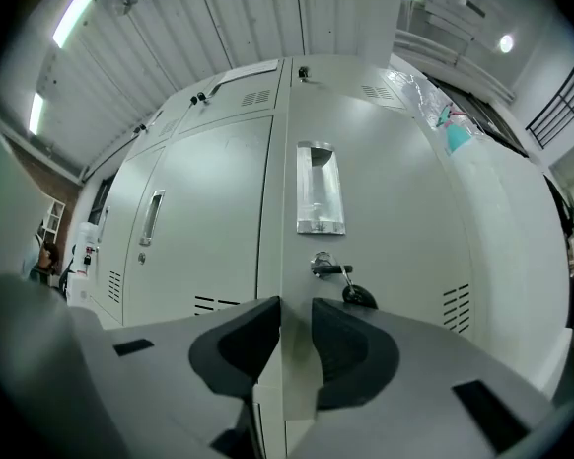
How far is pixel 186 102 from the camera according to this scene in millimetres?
381

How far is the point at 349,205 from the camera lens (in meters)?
0.172

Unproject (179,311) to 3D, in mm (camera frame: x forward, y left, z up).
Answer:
(169, 150, -114)

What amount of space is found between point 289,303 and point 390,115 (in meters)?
0.367

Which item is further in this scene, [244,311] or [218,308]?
[218,308]

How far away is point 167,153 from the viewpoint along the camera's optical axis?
11.20 inches

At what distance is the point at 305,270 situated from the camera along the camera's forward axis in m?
0.159

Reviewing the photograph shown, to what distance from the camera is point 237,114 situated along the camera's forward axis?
27.7cm

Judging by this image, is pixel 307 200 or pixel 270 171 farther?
pixel 270 171

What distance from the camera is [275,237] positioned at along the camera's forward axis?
6.95 inches

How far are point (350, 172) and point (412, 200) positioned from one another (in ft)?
0.307

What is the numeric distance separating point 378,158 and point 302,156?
115 mm

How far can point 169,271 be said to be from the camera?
0.190 metres

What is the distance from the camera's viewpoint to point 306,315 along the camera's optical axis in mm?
145

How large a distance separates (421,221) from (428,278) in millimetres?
72

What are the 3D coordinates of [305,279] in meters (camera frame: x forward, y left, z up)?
(0.156, -0.019, -0.055)

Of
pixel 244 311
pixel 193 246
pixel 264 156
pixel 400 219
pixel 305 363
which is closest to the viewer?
pixel 244 311
